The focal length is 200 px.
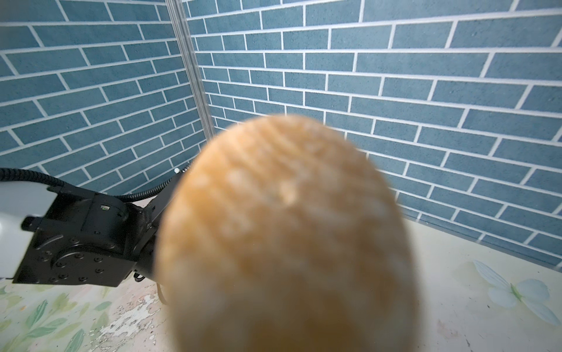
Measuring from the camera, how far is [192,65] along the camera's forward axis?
27.84 inches

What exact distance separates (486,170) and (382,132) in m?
0.210

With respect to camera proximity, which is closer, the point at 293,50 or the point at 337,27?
the point at 337,27

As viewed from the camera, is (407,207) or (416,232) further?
(407,207)

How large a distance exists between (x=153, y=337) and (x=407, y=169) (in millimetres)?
612

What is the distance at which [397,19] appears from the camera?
369 mm

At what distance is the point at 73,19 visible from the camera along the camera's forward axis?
1.534 ft

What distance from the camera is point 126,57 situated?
0.565 meters

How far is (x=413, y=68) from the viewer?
0.390 metres

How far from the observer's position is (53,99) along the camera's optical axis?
1.552 ft

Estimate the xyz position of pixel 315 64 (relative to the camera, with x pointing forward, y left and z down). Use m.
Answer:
(0.487, -0.079, -0.272)

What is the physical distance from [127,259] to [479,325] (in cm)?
52.1

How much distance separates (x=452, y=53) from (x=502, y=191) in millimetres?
280

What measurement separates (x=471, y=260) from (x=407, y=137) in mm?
274

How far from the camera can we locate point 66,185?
0.621ft

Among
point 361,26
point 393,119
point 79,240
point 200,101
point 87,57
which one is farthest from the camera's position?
point 200,101

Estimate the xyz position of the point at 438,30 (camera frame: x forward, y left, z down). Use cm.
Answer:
(34.7, -27.2, -25.0)

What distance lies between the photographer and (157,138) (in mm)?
692

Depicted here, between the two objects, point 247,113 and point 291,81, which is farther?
point 247,113

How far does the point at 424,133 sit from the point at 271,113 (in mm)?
414

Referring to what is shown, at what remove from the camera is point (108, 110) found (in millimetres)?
562

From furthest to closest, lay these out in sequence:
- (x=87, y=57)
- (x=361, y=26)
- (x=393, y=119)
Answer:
(x=87, y=57)
(x=393, y=119)
(x=361, y=26)

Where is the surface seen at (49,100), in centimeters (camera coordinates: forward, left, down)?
(46.9, 55.8, -18.1)
